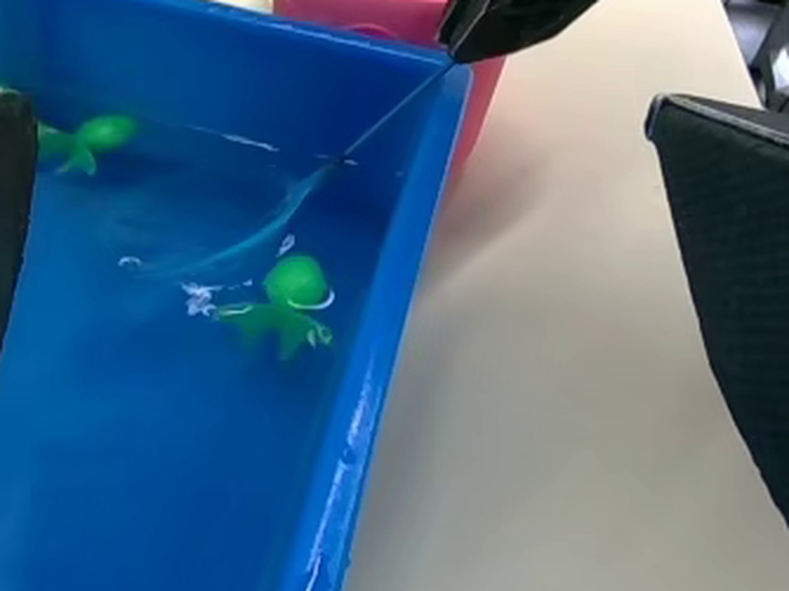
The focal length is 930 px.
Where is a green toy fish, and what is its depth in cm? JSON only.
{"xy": [297, 288], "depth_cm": 28.2}
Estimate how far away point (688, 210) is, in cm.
9.3
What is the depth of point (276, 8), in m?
0.334
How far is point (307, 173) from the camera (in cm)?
32.0
